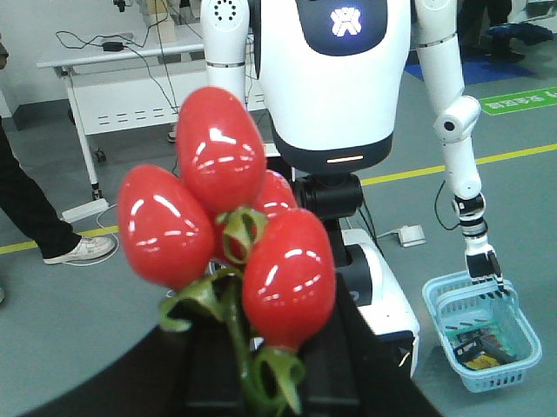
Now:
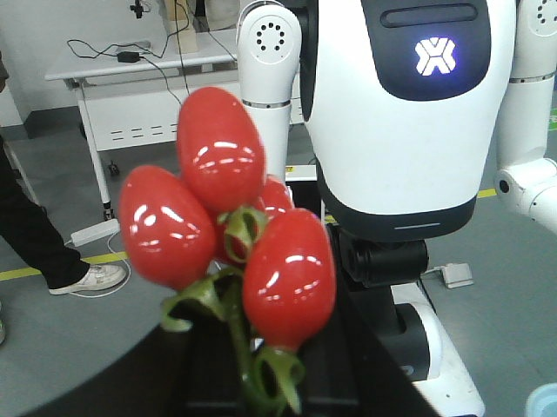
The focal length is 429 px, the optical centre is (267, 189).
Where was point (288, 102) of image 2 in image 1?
[243, 64]
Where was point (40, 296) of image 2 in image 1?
[36, 266]
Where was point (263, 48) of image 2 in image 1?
[220, 18]
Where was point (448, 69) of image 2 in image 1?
[356, 31]
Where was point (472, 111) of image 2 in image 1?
[377, 64]
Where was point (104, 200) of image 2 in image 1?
[92, 181]
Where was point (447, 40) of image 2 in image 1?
[354, 9]
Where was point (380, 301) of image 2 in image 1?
[332, 241]
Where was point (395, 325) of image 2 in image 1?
[344, 259]
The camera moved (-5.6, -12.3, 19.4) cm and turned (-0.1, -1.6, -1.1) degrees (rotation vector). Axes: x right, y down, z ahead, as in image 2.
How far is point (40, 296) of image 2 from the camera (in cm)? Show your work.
Same point in image 1: (36, 266)
Lens distortion: small
Without the rotation = (36, 266) rotated by (0.1, 1.6, 1.1) degrees = (50, 260)
Shift in y = 260 - 296 = -36 px
Pixels from centre = 260 - 189 = 71 px
Depth = (focal length * move down - pixels from centre * move ahead) / shift = (429 * (-12.3) - 71 * 19.4) / (-36) = (-5276.7 - 1377.4) / (-36) = -6654.1 / (-36) = 184.8 cm
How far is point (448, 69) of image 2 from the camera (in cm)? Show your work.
Same point in image 1: (356, 31)
Lens distortion: small
Without the rotation = (356, 31) rotated by (0.1, 1.6, 1.1) degrees = (372, 31)
Shift in x = 372 - 448 = -76 px
Pixels from centre = 372 - 267 = 105 px
Depth = (focal length * move right - pixels from centre * move ahead) / shift = (429 * (-5.6) - 105 * 19.4) / (-76) = (-2402.4 - 2037) / (-76) = -4439.4 / (-76) = 58.4 cm
